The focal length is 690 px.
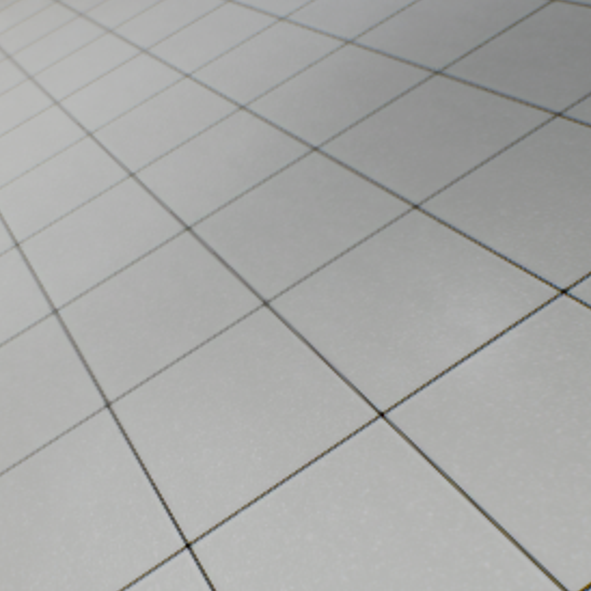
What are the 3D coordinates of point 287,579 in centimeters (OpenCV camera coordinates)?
(-2, 55, 130)

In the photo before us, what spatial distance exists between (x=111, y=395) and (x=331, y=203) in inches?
34.1

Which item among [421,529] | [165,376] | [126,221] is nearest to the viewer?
[421,529]

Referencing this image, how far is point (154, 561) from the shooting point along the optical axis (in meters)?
1.38

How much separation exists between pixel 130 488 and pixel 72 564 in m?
0.21

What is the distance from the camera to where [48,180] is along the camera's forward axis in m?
2.74

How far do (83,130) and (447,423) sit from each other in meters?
2.18

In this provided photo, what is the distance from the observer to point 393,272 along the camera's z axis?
184cm

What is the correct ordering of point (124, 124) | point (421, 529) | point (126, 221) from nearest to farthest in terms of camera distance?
point (421, 529), point (126, 221), point (124, 124)

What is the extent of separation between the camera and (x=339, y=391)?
160 centimetres

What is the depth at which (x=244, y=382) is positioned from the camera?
5.53 feet

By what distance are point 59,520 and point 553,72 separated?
1.94m

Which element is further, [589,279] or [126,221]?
[126,221]

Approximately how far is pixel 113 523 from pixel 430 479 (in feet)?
2.26

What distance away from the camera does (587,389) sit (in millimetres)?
1460

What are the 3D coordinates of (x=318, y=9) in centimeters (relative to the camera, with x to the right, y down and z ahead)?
(7, -122, 315)

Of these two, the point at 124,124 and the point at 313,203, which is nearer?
the point at 313,203

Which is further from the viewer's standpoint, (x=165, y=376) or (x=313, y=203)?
(x=313, y=203)

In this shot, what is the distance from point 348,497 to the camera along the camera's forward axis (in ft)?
4.58

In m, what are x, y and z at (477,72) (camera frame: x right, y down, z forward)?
(0.57, -0.71, 2.42)

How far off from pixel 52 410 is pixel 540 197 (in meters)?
1.39

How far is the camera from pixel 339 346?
1699mm

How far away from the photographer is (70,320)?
204 cm
